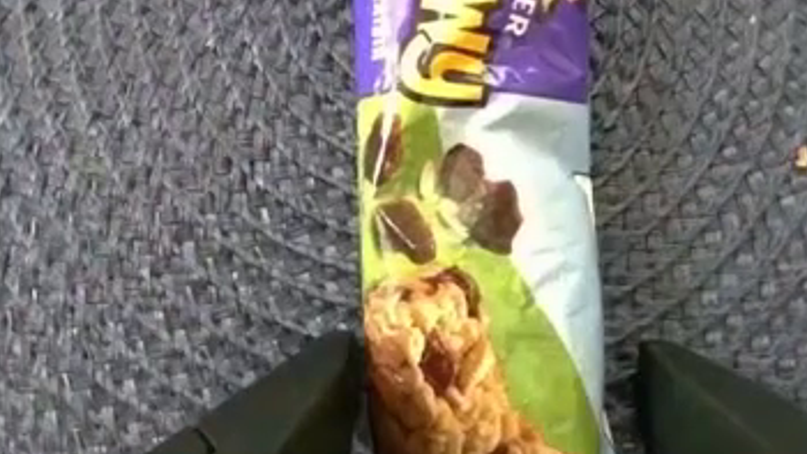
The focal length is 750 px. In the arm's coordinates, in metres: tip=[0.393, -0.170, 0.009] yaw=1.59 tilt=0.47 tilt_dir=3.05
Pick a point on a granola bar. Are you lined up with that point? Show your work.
Granola bar: at (473, 171)
Going straight down, the gripper lands at: (513, 376)
Gap right in the picture ≈ -0.006 m
Gap up in the picture ≈ 0.027 m
Picture right, in the arm's axes = (cos(yaw), sin(yaw)) = (cos(1.59), sin(1.59)) = (-0.019, 1.000)
Picture up, in the arm's axes = (-sin(yaw), cos(yaw)) = (-1.000, -0.019)
Move = gap right × picture right + gap up × picture up = -0.006 × (-0.019, 1.000) + 0.027 × (-1.000, -0.019) = (-0.027, -0.007) m
Goal = tip + move = (0.393, -0.170) + (-0.027, -0.007) = (0.366, -0.177) m
Length of the move = √((-0.027)² + (-0.007)²) = 0.028 m
Lined up (within 0.02 m)? 0.028 ≥ 0.02, so no
